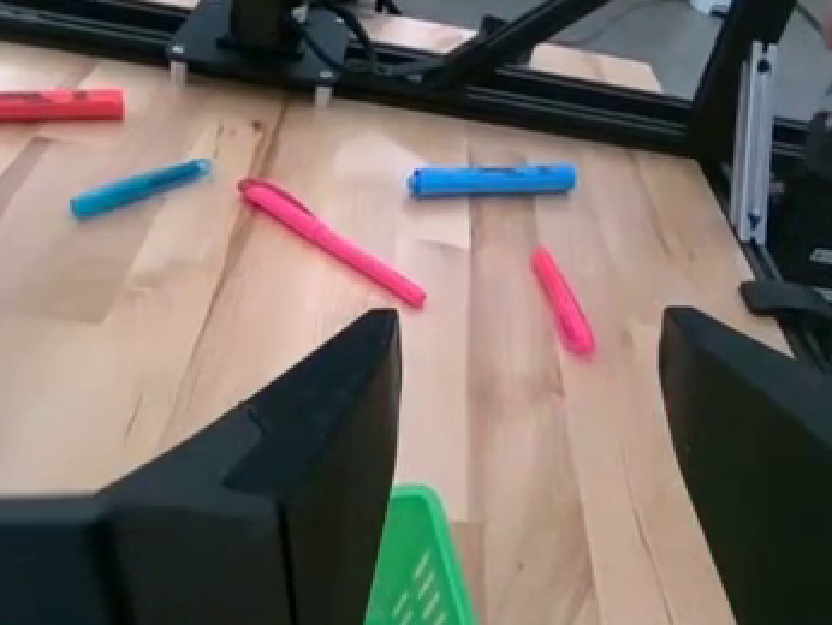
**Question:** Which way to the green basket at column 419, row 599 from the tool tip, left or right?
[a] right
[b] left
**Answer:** [b] left

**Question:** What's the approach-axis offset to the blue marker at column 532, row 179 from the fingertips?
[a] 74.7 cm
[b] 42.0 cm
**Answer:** [b] 42.0 cm

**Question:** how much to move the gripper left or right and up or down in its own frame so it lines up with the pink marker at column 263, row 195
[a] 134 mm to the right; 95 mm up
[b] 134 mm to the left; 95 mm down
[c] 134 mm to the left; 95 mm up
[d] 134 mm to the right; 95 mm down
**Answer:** [b] 134 mm to the left; 95 mm down

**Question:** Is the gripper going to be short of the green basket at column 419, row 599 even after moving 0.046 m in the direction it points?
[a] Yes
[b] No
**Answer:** [a] Yes

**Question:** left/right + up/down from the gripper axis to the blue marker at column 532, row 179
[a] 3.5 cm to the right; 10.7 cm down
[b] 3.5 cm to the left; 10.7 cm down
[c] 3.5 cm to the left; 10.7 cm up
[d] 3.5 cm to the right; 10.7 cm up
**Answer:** [a] 3.5 cm to the right; 10.7 cm down

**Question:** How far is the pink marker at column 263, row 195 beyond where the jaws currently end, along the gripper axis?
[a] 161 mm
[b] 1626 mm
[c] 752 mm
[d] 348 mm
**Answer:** [d] 348 mm

